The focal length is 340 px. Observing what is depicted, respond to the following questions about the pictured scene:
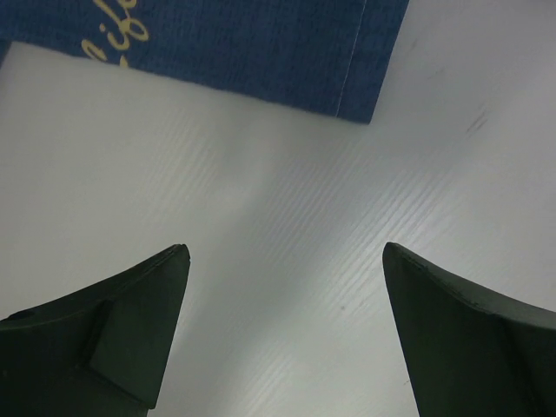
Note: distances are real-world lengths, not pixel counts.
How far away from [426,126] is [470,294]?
0.13 m

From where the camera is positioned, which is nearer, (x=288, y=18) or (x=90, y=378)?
(x=90, y=378)

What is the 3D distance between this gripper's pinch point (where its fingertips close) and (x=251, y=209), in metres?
0.07

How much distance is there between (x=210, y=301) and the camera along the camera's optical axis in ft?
0.81

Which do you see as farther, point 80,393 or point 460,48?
point 460,48

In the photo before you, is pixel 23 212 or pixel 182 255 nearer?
pixel 182 255

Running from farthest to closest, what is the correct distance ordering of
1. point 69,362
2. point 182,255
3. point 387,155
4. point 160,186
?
point 160,186, point 387,155, point 182,255, point 69,362

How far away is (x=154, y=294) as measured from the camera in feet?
0.37

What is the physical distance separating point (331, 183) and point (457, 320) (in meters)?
0.13

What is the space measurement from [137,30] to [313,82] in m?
0.10

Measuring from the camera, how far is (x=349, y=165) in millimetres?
201

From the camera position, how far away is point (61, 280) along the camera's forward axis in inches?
9.97

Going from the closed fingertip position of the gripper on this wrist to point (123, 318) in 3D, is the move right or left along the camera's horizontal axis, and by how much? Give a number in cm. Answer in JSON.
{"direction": "left", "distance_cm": 4.4}

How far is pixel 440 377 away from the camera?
9.4 centimetres

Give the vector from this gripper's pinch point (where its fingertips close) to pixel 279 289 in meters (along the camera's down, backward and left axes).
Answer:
(0.037, -0.088, 0.003)

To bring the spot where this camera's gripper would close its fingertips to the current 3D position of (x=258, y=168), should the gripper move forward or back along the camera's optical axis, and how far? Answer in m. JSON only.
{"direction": "forward", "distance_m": 0.058}

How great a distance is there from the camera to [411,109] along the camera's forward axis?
186mm

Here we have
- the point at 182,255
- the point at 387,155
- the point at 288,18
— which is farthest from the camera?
the point at 387,155

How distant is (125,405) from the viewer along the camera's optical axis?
0.09 m

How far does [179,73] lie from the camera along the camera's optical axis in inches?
7.35

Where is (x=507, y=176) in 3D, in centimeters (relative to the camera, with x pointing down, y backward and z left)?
(-1.9, -19.4, -13.0)

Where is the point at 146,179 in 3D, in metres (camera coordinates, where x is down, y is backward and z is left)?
(-0.019, -0.216, 0.087)

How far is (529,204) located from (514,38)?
0.09 metres

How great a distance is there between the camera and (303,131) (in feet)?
0.65

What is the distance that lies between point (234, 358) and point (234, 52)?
218 mm

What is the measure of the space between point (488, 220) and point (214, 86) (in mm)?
180

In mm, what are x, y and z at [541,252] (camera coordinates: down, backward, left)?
(27, -207, -160)
